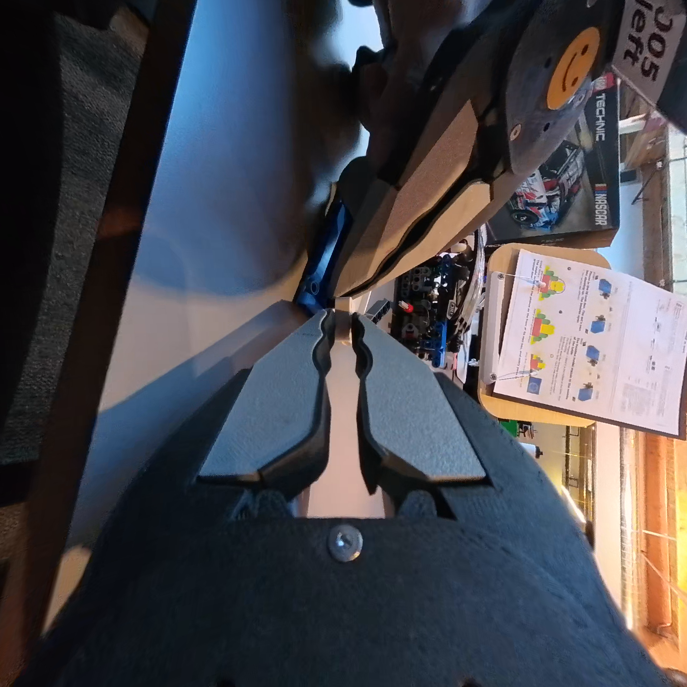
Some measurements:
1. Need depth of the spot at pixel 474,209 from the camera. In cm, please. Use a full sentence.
The camera sees the spot at pixel 474,209 at a depth of 15.8cm.
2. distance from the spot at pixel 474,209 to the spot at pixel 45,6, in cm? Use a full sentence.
Measured in 3D, the distance from the spot at pixel 474,209 to the spot at pixel 45,6 is 19.0cm.
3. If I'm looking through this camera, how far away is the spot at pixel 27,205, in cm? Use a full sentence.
The spot at pixel 27,205 lies at roughly 21.3cm from the camera.
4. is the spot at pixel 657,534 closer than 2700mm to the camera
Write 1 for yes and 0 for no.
0
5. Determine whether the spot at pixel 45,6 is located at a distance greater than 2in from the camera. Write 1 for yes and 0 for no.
1
